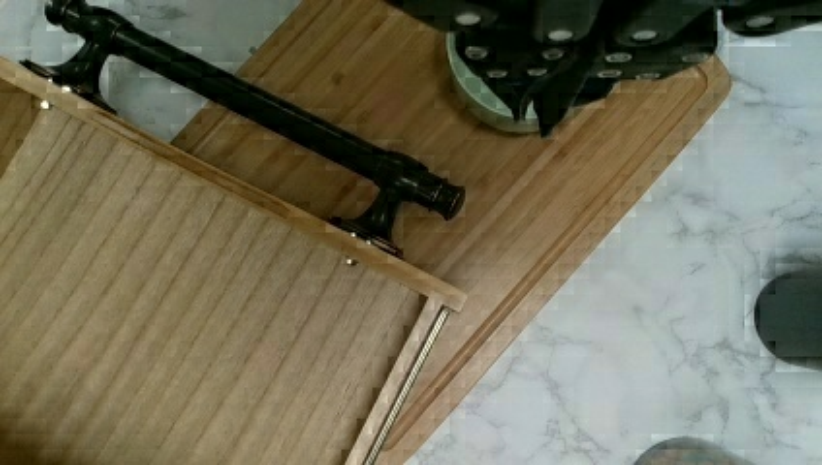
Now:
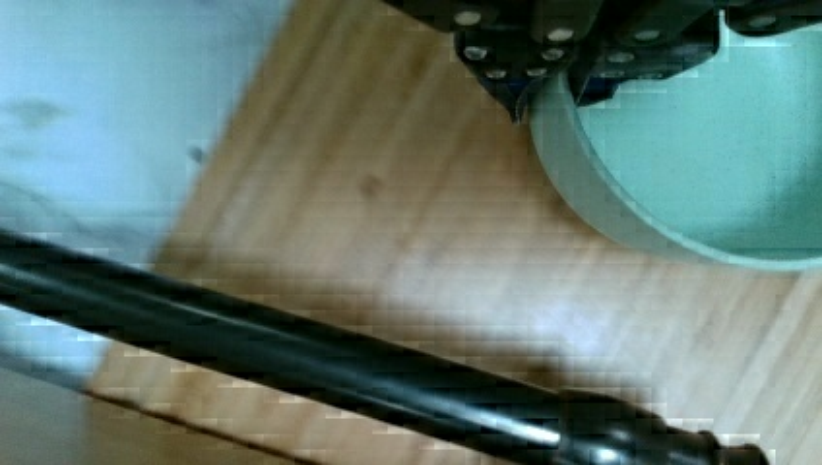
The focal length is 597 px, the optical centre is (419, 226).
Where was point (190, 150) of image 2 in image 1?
[250, 48]
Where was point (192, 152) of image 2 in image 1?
[251, 49]
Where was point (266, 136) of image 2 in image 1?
[291, 44]
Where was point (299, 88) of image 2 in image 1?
[312, 23]
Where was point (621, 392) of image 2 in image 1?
hidden
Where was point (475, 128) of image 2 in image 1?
[396, 59]
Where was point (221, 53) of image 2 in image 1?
[276, 1]
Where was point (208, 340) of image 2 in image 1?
[250, 105]
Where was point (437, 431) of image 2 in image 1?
[337, 158]
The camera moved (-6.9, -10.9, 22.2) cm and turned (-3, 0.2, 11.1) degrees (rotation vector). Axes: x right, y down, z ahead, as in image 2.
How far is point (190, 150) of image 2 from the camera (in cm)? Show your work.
Same point in image 1: (250, 48)
Lens distortion: small
With the camera's turn undone = (250, 48) rotated by (3, -0.2, -11.1) degrees = (210, 50)
Disparity in y = 50 - 150 = -100 px
Pixels from centre = 50 - 226 = -176 px
Depth = (focal length * move down - pixels from centre * move ahead) / disparity = (597 * (-10.9) - (-176) * 22.2) / (-100) = (-6507.3 - (-3907.2)) / (-100) = -2600.1 / (-100) = 26.0 cm
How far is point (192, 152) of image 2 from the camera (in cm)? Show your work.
Same point in image 1: (251, 49)
Lens distortion: small
With the camera's turn undone = (251, 49) rotated by (3, -0.2, -11.1) degrees = (212, 51)
Disparity in y = 51 - 152 = -101 px
Pixels from centre = 51 - 226 = -175 px
Depth = (focal length * move down - pixels from centre * move ahead) / disparity = (597 * (-10.9) - (-175) * 22.2) / (-101) = (-6507.3 - (-3885)) / (-101) = -2622.3 / (-101) = 26.0 cm
